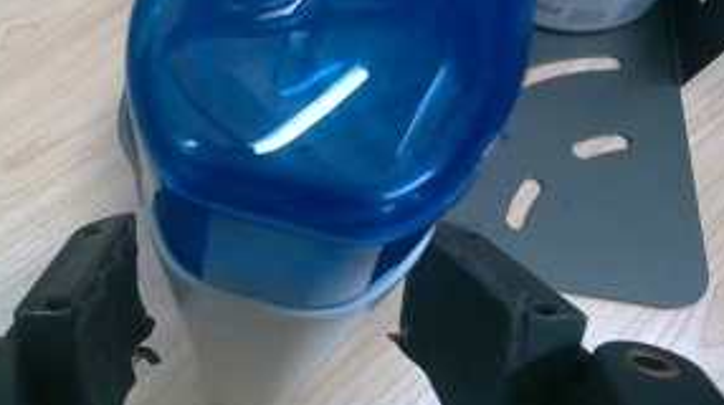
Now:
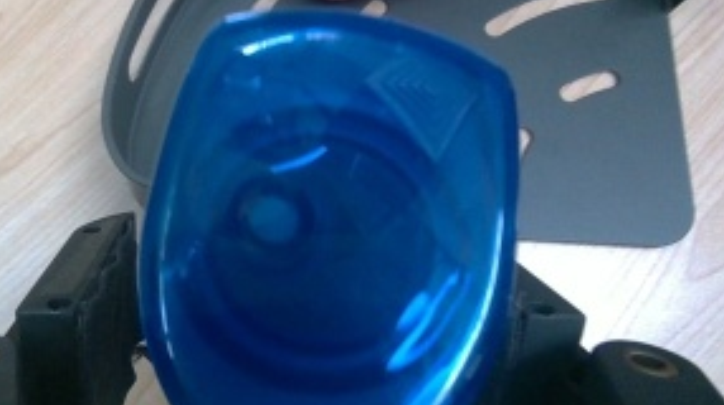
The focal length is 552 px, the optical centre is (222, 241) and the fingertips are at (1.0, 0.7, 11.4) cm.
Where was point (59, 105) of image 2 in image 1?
[80, 109]
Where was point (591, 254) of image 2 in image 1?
[601, 307]
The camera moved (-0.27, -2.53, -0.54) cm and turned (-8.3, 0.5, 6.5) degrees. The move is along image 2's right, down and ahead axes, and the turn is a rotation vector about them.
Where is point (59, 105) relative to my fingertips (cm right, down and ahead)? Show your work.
Same point in image 1: (80, 109)
Lens distortion: small
Without the rotation = (80, 109) rotated by (8.3, -0.5, -6.5) degrees = (49, 39)
Parallax in y = 39 - 105 = -66 px
Pixels from centre = 39 - 241 = -202 px
Depth = (focal length * move down - pixels from centre * move ahead) / parallax = (552 * (-2.53) - (-202) * (-0.54)) / (-66) = (-1396.56 - 109.08) / (-66) = -1505.64 / (-66) = 22.8 cm
Right of the camera = (x - centre x) * depth / focal length = (59 - 222) * 22.8 / 552 = -6.7 cm
Down from the camera = (y - centre y) * depth / focal length = (105 - 241) * 22.8 / 552 = -5.6 cm
Offset = (right, down, depth) - fingertips = (-6.7, -5.6, 22.8) - (1.0, 0.7, 11.4) = (-7.7, -6.3, 11.4) cm
Is that point where the fingertips would close? no
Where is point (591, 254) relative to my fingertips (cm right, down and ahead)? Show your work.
Same point in image 1: (601, 307)
Lens distortion: small
Without the rotation = (601, 307) rotated by (8.3, -0.5, -6.5) degrees = (594, 184)
Parallax in y = 184 - 254 = -70 px
Pixels from centre = 184 - 241 = -57 px
Depth = (focal length * move down - pixels from centre * move ahead) / parallax = (552 * (-2.53) - (-57) * (-0.54)) / (-70) = (-1396.56 - 30.78) / (-70) = -1427.34 / (-70) = 20.4 cm
Right of the camera ≈ 13.8 cm
Down from the camera ≈ 0.5 cm
Offset = (right, down, depth) - fingertips = (13.8, 0.5, 20.4) - (1.0, 0.7, 11.4) = (12.8, -0.2, 9.0) cm
Is that point where the fingertips would close? no
